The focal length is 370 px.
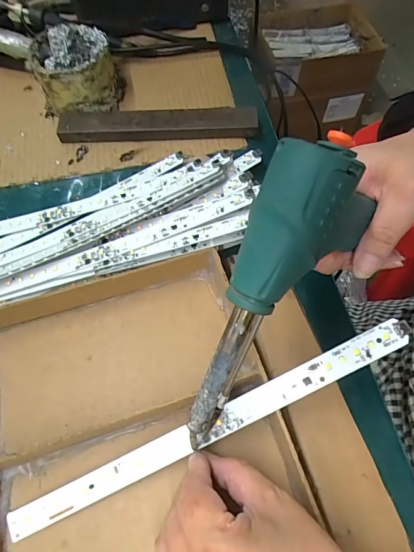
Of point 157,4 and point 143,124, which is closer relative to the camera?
point 143,124

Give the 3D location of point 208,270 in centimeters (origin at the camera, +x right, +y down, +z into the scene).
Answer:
(0.1, -0.5, 32.2)

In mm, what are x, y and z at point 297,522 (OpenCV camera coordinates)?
(45, 124, 187)

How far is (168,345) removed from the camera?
0.299m

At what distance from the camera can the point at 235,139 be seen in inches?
15.46

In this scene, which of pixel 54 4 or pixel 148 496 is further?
pixel 54 4

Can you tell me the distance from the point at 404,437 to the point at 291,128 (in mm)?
1144

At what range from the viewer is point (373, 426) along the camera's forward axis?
0.880 feet

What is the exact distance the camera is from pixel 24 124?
41.1 centimetres

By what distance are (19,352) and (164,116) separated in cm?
26.8

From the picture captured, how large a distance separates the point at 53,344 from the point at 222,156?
22.3cm

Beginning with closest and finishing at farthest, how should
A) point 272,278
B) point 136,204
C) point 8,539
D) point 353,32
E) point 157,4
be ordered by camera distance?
point 272,278 → point 8,539 → point 136,204 → point 157,4 → point 353,32

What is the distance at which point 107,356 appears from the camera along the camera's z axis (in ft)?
0.973

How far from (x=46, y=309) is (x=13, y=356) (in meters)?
0.044

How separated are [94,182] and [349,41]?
1.121 metres

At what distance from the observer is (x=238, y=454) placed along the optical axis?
26.0 centimetres

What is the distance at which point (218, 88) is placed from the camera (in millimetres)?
429

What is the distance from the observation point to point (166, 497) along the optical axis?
0.252 meters

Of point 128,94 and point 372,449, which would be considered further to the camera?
point 128,94

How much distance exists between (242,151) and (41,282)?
0.755ft

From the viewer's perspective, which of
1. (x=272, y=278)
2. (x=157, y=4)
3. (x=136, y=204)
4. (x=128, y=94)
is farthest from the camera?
(x=157, y=4)

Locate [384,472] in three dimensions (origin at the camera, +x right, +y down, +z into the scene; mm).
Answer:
(121, 134, 253)

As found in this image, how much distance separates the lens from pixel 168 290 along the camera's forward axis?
32.1 centimetres
